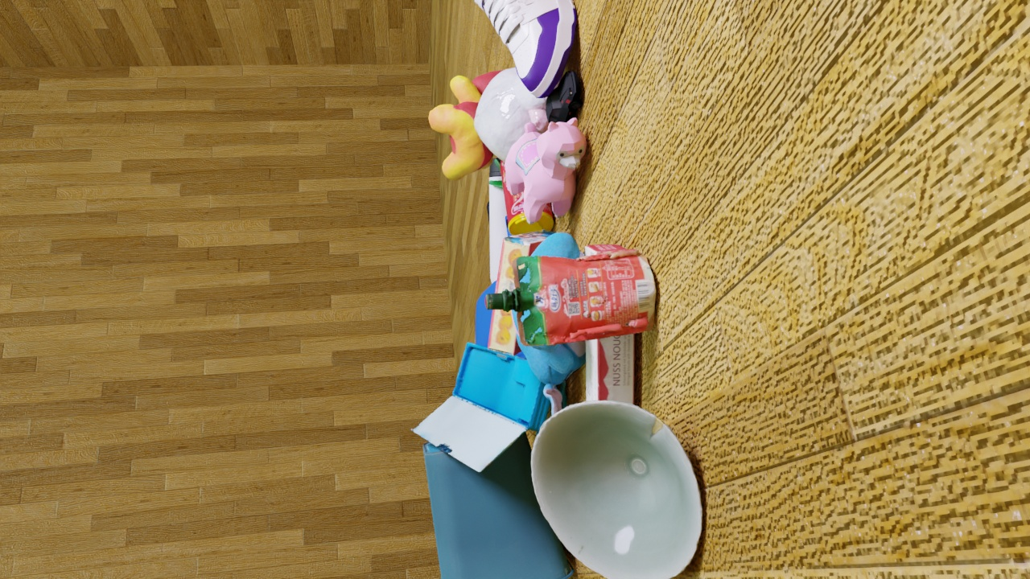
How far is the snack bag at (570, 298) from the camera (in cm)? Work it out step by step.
Endpoints: (486, 304), (655, 293)
Real size ≈ 15.6 cm
Apparent size = √((655 - 486)² + (304 - 293)²) = 169 px
Focal length ≈ 740 px
Distance from the camera = focal length × real size / apparent size = 740 × 15.6 / 169 = 68.3 cm
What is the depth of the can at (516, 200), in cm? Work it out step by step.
Endpoints: (500, 163), (552, 231)
Real size ≈ 12.8 cm
Apparent size = √((552 - 500)² + (231 - 163)²) = 86 px
Distance from the camera = focal length × real size / apparent size = 740 × 12.8 / 86 = 110.1 cm
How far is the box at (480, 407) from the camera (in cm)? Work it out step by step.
Endpoints: (522, 358), (458, 461)
Real size ≈ 17.4 cm
Apparent size = √((522 - 458)² + (461 - 358)²) = 121 px
Distance from the camera = focal length × real size / apparent size = 740 × 17.4 / 121 = 106.4 cm
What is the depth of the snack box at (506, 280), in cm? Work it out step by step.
Endpoints: (526, 233), (496, 350)
Real size ≈ 15.6 cm
Apparent size = √((526 - 496)² + (350 - 233)²) = 121 px
Distance from the camera = focal length × real size / apparent size = 740 × 15.6 / 121 = 95.4 cm
